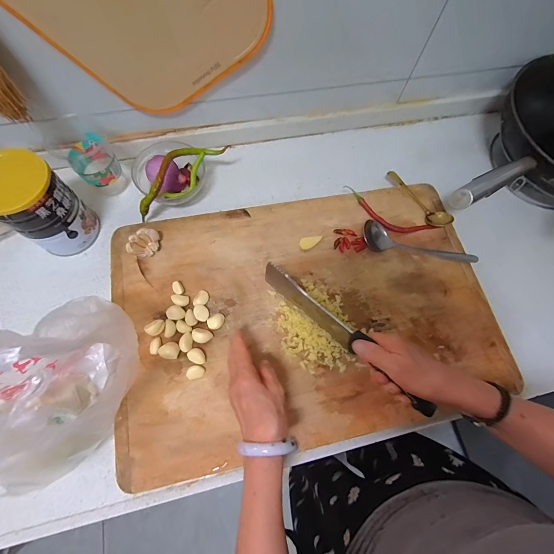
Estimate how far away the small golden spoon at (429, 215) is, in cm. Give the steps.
Opposite edges: (385, 175), (449, 224)
Actual size across the line of sight ≈ 15.0 cm
Apparent size = √((449 − 385)² + (224 − 175)²) = 81 px
Focal length ≈ 290 px
Distance from the camera = focal length × actual size ÷ apparent size = 290 × 15.0 ÷ 81 = 53.7 cm
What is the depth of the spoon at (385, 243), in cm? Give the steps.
Opposite edges: (364, 223), (476, 262)
Actual size across the line of sight ≈ 20.7 cm
Apparent size = √((476 − 364)² + (262 − 223)²) = 119 px
Distance from the camera = focal length × actual size ÷ apparent size = 290 × 20.7 ÷ 119 = 50.4 cm
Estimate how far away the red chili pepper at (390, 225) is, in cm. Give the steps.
Opposite edges: (344, 186), (437, 228)
Actual size across the line of sight ≈ 18.5 cm
Apparent size = √((437 − 344)² + (228 − 186)²) = 102 px
Distance from the camera = focal length × actual size ÷ apparent size = 290 × 18.5 ÷ 102 = 52.6 cm
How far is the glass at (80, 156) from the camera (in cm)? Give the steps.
Opposite edges: (38, 122), (124, 190)
Actual size across the line of sight ≈ 19.3 cm
Apparent size = √((124 − 38)² + (190 − 122)²) = 110 px
Distance from the camera = focal length × actual size ÷ apparent size = 290 × 19.3 ÷ 110 = 50.9 cm
